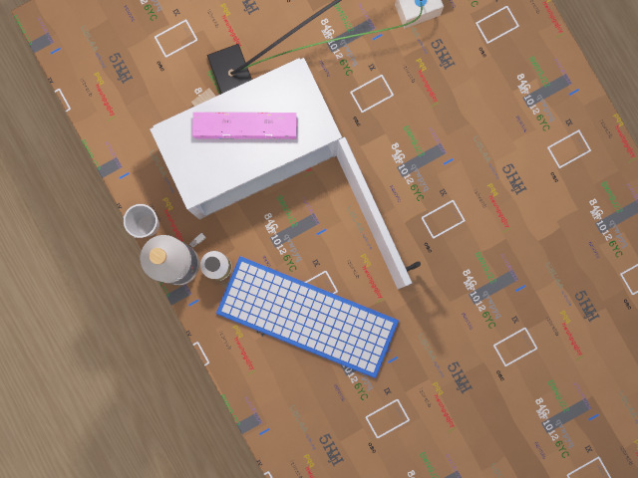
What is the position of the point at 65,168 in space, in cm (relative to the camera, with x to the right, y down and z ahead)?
(-67.5, -18.7, 301.7)

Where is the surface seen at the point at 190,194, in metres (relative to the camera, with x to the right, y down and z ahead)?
(-0.245, -0.085, 2.164)

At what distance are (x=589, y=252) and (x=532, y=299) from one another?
0.510 ft

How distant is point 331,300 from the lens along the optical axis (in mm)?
2355

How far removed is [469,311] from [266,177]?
507 mm

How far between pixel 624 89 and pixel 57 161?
5.009ft

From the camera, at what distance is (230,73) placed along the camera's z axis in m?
2.349

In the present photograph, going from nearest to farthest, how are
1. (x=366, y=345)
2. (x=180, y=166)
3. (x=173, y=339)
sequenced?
(x=180, y=166) < (x=366, y=345) < (x=173, y=339)

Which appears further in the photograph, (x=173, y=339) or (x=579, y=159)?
(x=173, y=339)

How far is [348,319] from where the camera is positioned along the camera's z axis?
2352 mm

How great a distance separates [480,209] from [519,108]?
0.232m

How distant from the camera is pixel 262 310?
7.721 feet

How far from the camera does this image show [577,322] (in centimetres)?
236.9

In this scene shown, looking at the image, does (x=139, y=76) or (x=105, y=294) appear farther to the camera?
(x=105, y=294)

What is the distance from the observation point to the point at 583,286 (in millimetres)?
2374

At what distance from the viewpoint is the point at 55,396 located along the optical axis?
2974 millimetres

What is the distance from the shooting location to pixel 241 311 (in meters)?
2.353

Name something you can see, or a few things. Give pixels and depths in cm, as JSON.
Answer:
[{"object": "bottle", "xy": [169, 260], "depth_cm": 209.9}, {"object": "box", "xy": [244, 125], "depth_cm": 213.8}]
